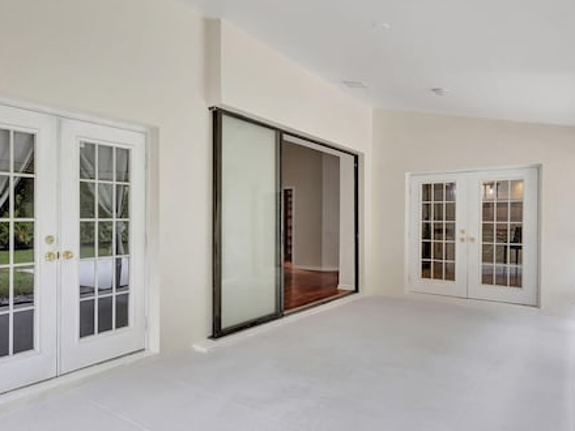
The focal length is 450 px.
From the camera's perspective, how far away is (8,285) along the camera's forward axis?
2992 millimetres

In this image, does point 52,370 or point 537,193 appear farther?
point 537,193

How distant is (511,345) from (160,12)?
4524 millimetres

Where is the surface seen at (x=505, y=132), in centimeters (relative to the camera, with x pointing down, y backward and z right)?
(-112, -630, 292)

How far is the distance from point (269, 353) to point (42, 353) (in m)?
1.86

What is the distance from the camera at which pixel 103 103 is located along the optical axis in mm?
3394

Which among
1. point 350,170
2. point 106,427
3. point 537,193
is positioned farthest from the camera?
point 350,170

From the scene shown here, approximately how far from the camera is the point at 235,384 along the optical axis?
3313 millimetres

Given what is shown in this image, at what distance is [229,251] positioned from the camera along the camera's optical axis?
465 centimetres

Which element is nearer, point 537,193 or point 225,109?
point 225,109

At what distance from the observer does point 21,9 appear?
284 centimetres

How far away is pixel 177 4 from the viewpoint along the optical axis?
3.98 meters

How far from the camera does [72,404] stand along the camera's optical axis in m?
2.88

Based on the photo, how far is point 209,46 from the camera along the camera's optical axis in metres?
4.30

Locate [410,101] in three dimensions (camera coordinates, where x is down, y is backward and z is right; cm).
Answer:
(-153, -614, 164)

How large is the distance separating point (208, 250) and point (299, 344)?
1.27 meters

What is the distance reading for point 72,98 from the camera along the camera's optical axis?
10.4ft

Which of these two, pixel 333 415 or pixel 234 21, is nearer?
pixel 333 415

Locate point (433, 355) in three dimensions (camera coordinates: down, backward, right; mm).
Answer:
(1247, -4139, 1287)

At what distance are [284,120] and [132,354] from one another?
2923 mm

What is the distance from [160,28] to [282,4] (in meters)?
1.09

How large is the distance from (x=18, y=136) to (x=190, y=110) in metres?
1.55

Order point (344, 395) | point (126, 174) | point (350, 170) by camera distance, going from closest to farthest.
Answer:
1. point (344, 395)
2. point (126, 174)
3. point (350, 170)
